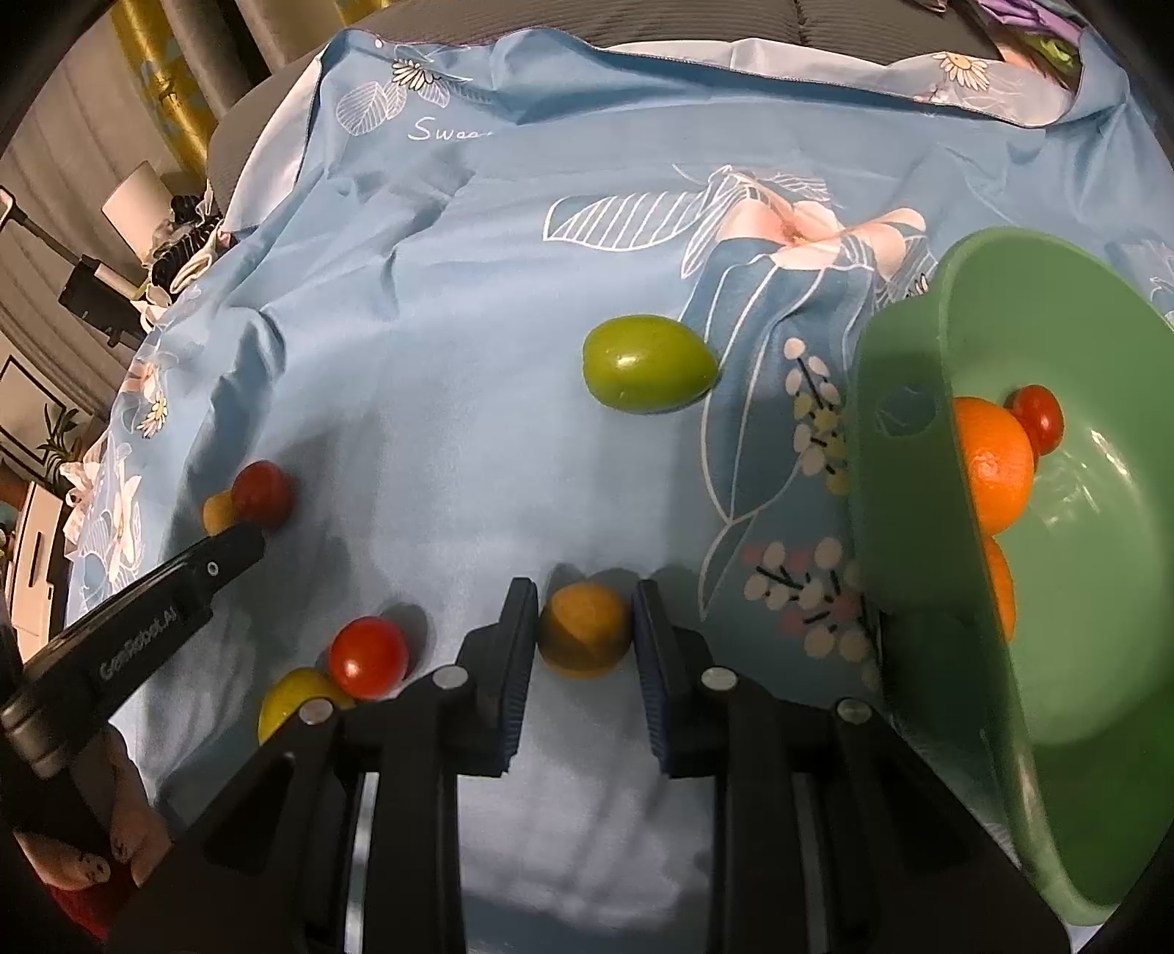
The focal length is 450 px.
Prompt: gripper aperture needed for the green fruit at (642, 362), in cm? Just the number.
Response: 4.5

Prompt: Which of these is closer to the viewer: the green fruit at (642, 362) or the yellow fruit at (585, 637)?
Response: yellow fruit

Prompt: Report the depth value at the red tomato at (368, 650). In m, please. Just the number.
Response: 0.118

